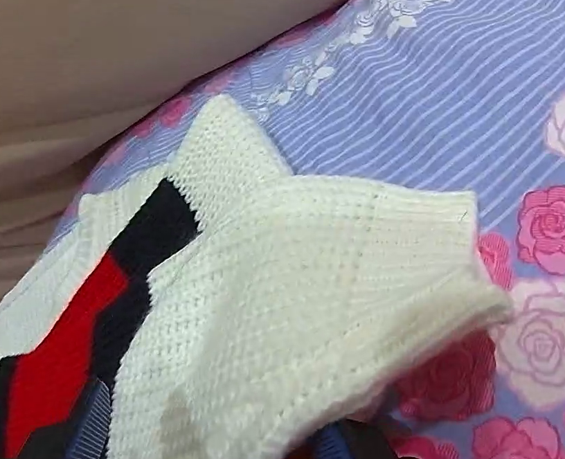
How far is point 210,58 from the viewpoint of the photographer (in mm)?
273

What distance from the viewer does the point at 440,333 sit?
99mm

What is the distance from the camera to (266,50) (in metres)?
0.274

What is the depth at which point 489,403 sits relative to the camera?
0.104 m

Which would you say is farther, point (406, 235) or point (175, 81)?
point (175, 81)

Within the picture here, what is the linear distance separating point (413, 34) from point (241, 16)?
0.121 metres

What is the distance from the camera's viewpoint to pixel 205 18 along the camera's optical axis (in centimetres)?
24.9

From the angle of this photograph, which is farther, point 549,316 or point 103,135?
point 103,135

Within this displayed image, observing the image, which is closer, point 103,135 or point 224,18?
point 224,18

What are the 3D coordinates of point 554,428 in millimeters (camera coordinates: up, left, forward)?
(-48, -76, 89)

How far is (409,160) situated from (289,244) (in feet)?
0.207

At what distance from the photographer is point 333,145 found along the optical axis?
0.185 meters

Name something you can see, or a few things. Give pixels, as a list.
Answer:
- sweater (271, 300)

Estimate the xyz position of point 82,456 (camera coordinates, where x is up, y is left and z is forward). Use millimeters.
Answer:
(-52, 45, 80)

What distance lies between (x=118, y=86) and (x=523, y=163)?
0.251 metres

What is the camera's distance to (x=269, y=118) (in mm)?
225

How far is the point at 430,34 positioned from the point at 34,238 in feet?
1.364

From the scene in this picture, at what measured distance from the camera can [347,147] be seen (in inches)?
7.02
